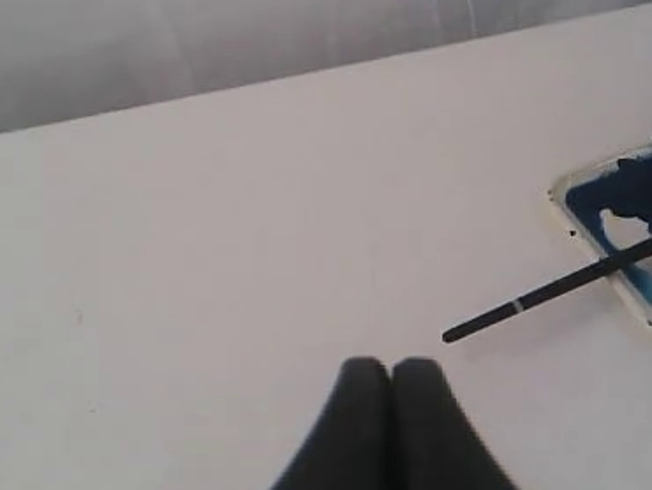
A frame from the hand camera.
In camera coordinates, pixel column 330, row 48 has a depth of 96.8 cm.
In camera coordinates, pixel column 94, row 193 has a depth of 82.8 cm.
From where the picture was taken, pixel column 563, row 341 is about 58.9 cm away.
